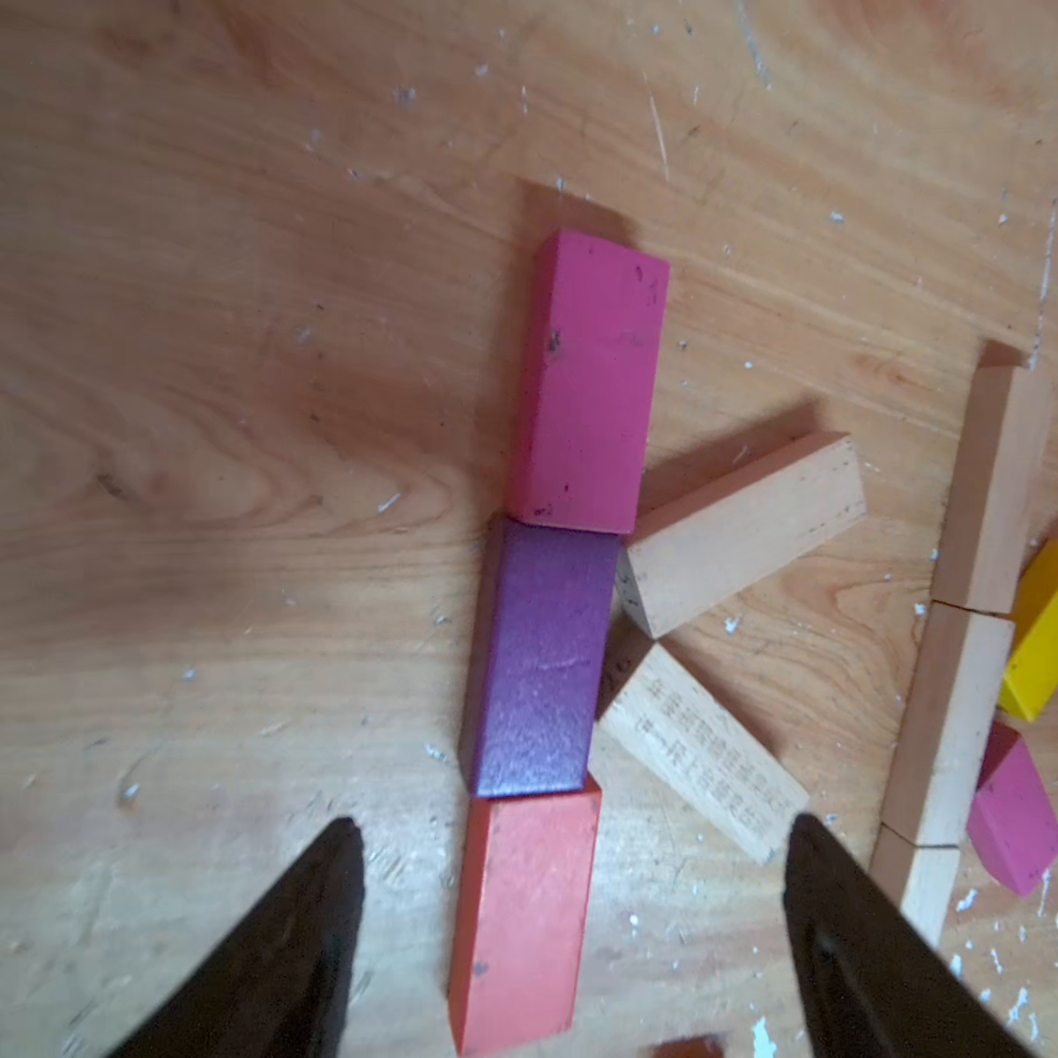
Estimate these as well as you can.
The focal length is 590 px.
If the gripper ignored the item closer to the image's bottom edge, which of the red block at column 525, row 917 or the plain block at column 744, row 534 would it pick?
the plain block
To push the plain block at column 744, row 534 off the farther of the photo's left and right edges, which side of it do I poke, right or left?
right
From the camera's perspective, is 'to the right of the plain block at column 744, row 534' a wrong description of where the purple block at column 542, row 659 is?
yes
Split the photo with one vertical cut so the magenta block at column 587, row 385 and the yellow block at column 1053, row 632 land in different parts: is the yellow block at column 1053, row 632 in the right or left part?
right
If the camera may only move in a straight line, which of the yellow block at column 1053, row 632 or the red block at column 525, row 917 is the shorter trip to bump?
the red block
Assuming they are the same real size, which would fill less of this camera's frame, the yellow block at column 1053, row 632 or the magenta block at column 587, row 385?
the yellow block
